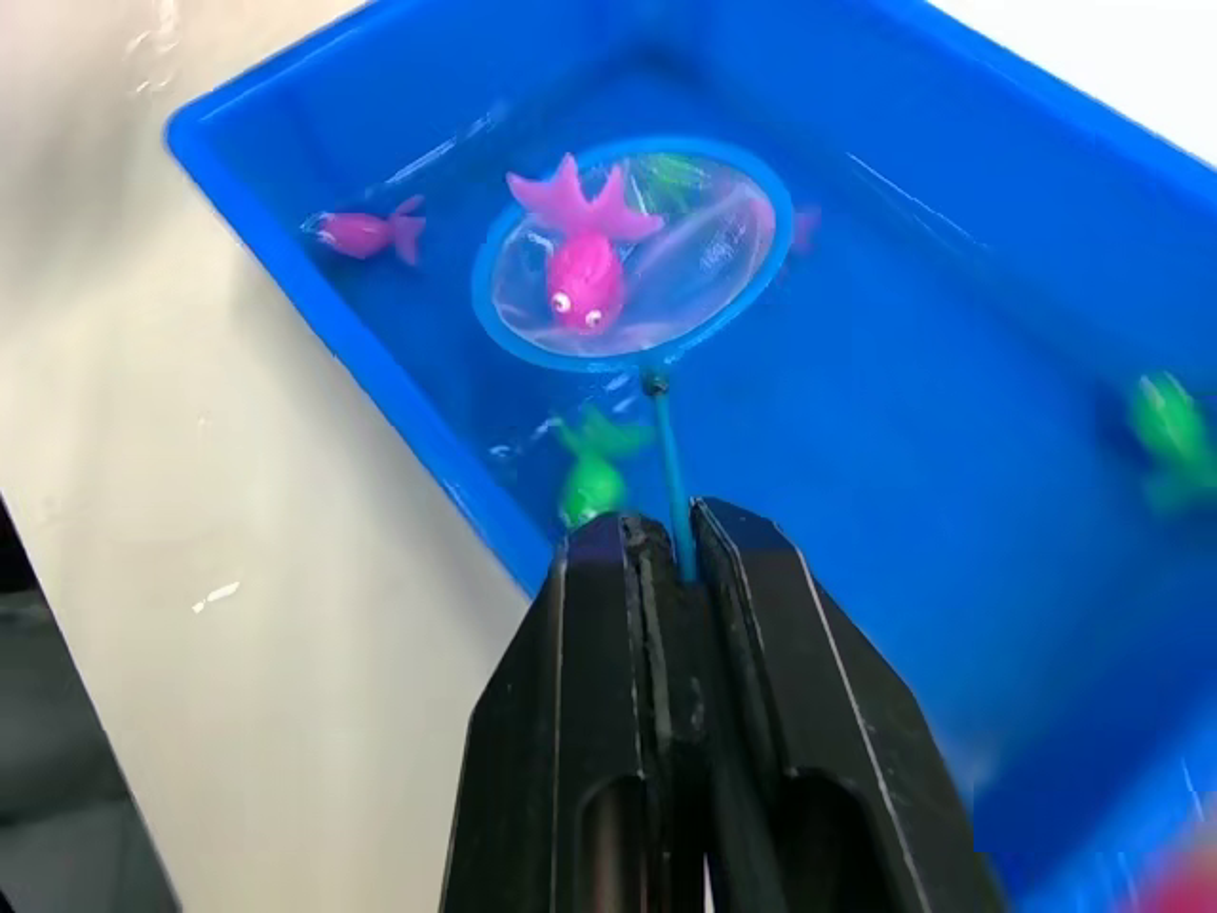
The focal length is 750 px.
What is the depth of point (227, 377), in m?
0.280
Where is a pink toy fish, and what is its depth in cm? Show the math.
Location: (584, 274)
Edge pixels: (552, 254), (660, 217)
Span in pixels = √((660 - 552)² + (254 - 217)²) = 114 px
Physical span ≈ 2.8 cm
Distance from the camera = focal length · physical span / span in pixels = 750 · 2.8 / 114 = 18.4 cm
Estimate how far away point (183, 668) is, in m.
0.235
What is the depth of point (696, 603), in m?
0.073
